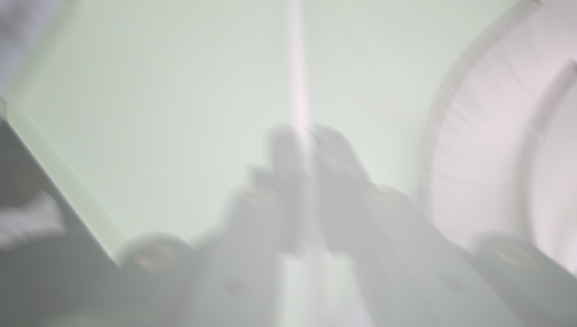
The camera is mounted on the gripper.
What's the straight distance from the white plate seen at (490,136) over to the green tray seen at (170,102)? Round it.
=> 20 centimeters.
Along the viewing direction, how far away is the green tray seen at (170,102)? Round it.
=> 22 centimeters.
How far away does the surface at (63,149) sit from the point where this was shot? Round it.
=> 26 centimeters.
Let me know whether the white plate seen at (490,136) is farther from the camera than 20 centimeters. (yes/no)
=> No.
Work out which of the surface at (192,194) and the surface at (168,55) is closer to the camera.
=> The surface at (192,194).
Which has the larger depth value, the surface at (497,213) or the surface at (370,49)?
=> The surface at (370,49).
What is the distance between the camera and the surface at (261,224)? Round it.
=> 7 centimeters.
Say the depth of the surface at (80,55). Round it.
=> 29 centimeters.
